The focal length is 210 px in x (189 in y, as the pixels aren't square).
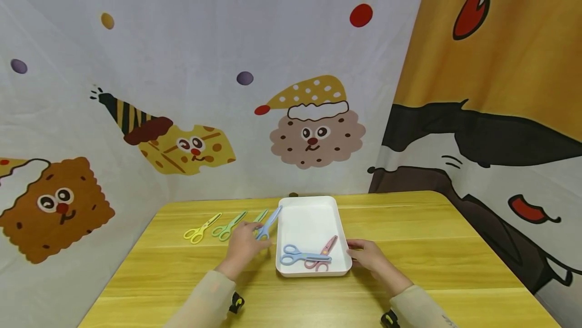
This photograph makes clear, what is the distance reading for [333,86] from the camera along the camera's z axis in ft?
1.664

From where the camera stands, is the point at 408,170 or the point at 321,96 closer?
the point at 321,96

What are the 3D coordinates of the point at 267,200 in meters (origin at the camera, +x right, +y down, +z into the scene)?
(-0.079, 0.145, 0.766)

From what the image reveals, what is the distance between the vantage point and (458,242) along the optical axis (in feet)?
1.952

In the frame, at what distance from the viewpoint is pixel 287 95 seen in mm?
511

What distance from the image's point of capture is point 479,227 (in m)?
0.644

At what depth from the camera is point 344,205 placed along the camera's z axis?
0.752 meters

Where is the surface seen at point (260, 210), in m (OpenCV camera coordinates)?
(-0.098, 0.175, 0.730)

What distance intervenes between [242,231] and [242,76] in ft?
1.296

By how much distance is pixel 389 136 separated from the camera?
2.035 feet

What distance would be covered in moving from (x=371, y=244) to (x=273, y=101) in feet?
1.470

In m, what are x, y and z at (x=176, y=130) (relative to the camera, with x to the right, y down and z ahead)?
(-0.305, -0.100, 0.576)

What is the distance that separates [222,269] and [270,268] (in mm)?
168

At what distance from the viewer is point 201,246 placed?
620 millimetres

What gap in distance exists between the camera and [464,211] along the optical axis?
2.253 ft

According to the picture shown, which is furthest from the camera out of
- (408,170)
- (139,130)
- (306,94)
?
(408,170)

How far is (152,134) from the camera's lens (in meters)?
0.579

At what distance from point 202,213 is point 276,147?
1.215 ft

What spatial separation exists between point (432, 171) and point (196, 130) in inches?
30.22

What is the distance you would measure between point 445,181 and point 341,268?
50.4 cm

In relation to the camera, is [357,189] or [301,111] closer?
[301,111]

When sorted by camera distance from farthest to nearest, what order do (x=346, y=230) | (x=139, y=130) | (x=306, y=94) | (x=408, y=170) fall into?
(x=408, y=170) > (x=346, y=230) > (x=139, y=130) > (x=306, y=94)

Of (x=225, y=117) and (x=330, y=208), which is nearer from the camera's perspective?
(x=225, y=117)
